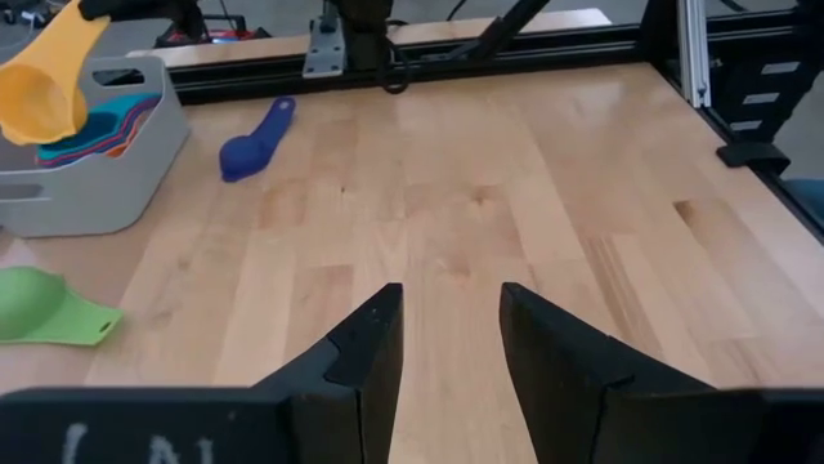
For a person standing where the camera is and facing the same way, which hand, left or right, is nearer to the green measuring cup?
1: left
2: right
1
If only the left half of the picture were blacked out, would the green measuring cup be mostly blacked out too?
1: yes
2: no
1
